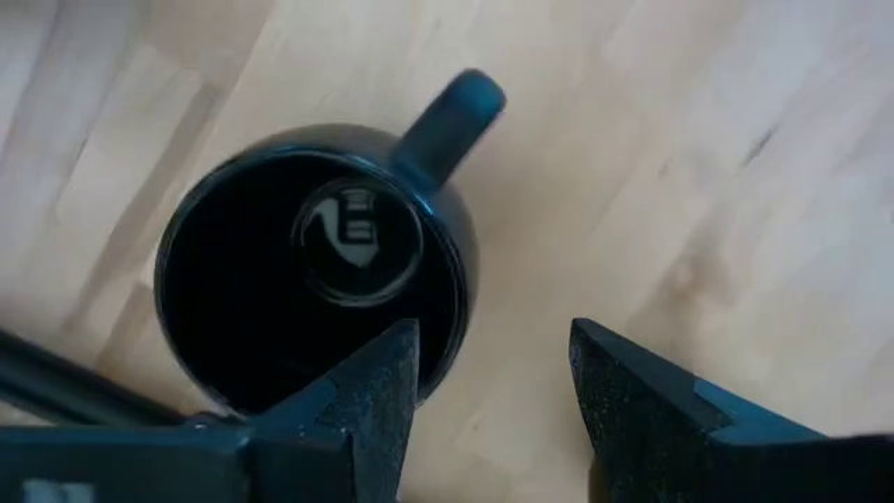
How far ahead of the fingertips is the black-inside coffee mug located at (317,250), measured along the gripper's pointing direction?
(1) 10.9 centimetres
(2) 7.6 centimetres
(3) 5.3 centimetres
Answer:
1
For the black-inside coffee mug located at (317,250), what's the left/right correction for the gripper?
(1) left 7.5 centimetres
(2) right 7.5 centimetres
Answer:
1
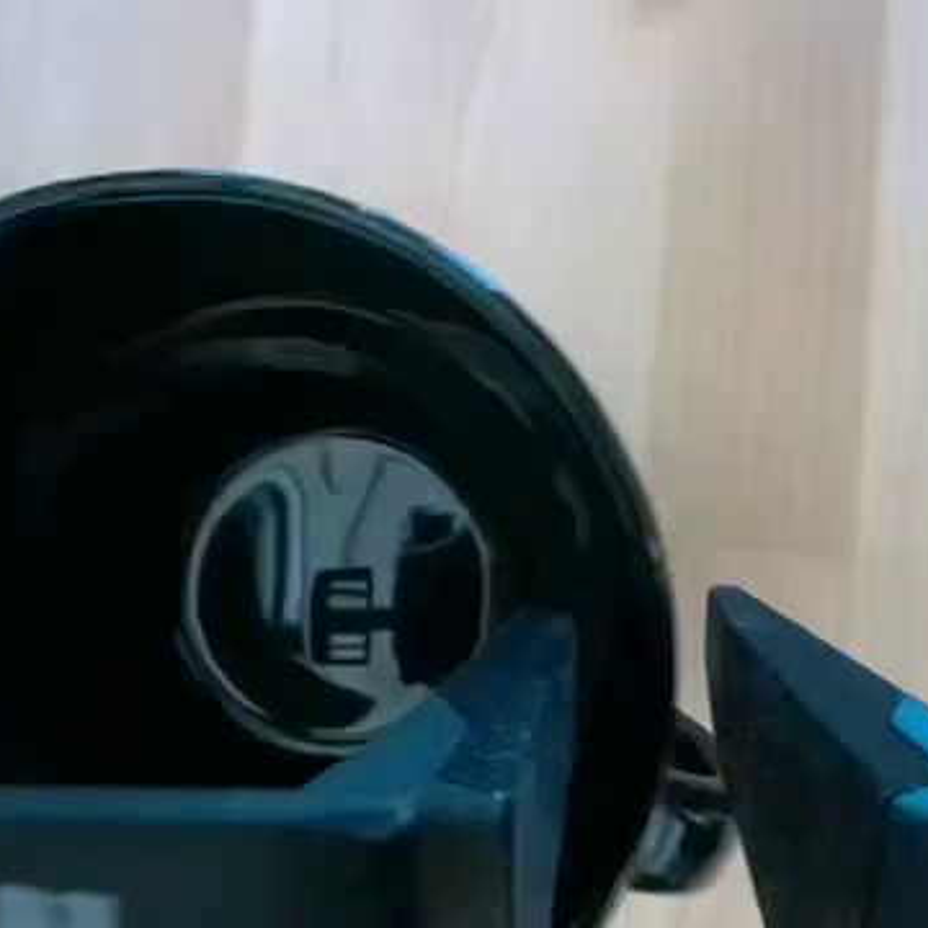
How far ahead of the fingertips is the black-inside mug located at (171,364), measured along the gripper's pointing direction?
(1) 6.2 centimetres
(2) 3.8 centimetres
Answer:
2
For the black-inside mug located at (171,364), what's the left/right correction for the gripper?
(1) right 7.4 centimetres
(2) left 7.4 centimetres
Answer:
2
